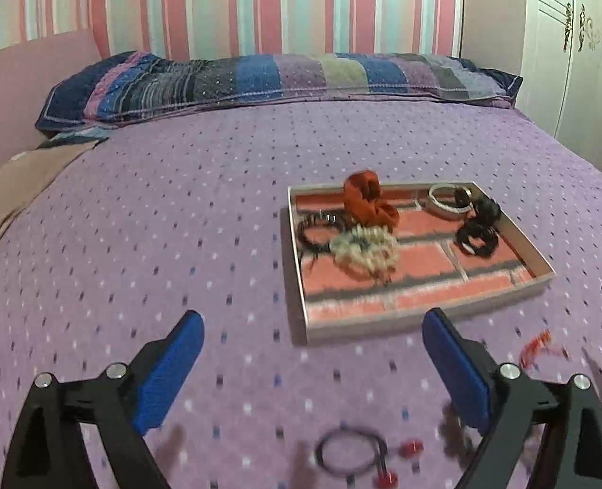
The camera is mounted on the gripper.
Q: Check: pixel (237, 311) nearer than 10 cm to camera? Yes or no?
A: No.
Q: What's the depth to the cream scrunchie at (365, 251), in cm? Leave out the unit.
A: 33.9
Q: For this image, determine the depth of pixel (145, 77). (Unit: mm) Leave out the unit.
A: 1020
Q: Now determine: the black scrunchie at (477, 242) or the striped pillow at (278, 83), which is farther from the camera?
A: striped pillow
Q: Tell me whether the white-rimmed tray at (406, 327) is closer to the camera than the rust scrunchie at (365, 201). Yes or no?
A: Yes.
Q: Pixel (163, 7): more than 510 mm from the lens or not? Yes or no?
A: Yes.
